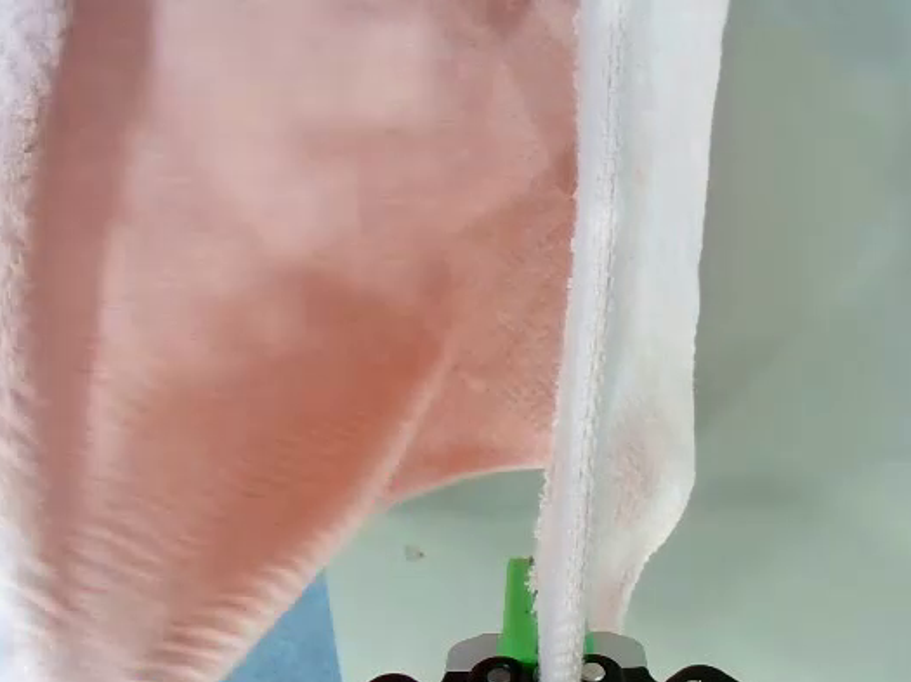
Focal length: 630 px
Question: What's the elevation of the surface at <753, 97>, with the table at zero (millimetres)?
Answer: 0

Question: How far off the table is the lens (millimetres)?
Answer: 467

